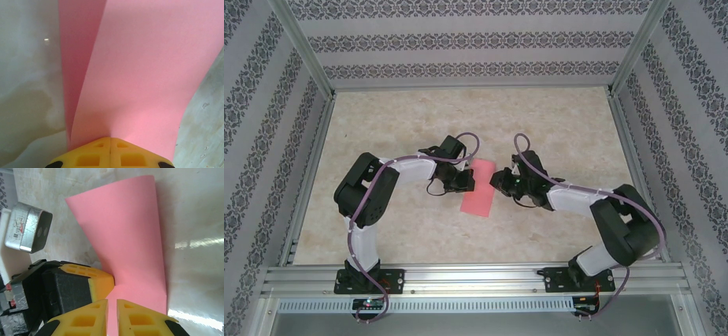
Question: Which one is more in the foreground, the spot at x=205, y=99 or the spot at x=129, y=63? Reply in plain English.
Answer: The spot at x=129, y=63 sits closer.

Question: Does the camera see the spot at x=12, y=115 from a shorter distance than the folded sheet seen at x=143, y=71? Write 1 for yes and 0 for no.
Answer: 1

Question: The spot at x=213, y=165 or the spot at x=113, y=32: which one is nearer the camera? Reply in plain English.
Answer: The spot at x=113, y=32 is closer.

